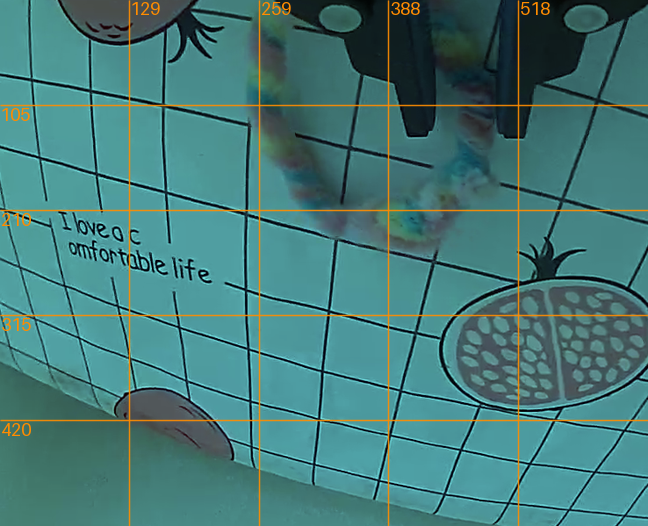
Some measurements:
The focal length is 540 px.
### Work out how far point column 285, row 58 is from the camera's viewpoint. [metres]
0.129 metres.

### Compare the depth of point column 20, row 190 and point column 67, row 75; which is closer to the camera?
Point column 67, row 75.

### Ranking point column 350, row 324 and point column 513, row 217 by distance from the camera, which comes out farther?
Point column 350, row 324.

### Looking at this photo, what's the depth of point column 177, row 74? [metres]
0.141 metres.

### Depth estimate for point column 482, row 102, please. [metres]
0.119 metres.

